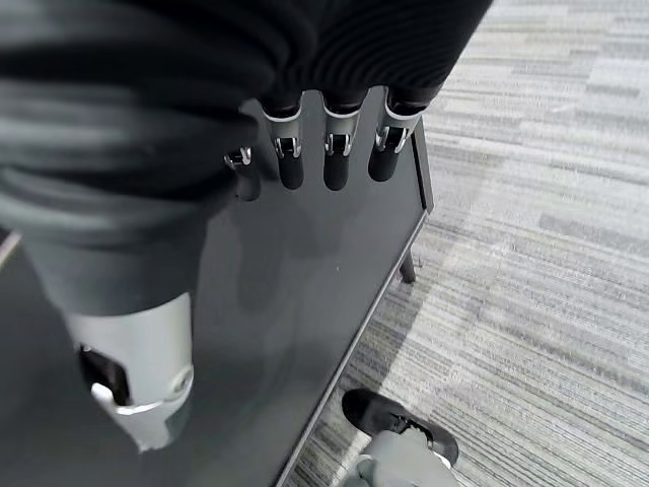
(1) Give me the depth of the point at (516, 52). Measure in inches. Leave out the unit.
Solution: 30.0
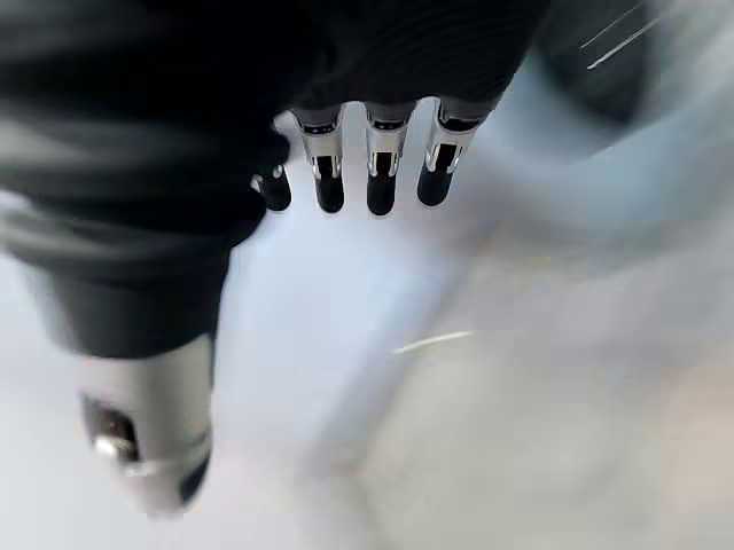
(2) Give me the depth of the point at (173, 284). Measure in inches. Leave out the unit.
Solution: 2.9
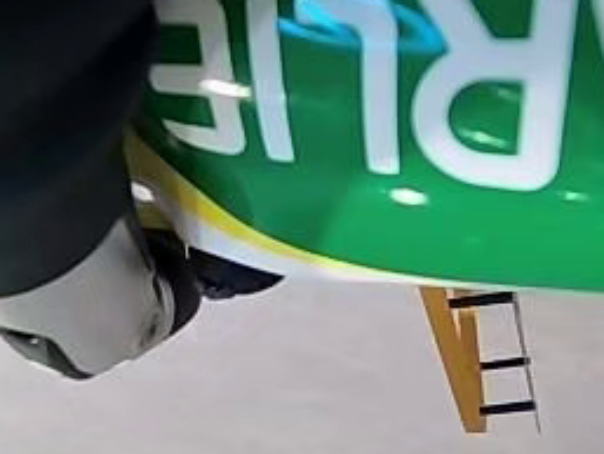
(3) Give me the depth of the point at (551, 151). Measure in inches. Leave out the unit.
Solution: 3.3
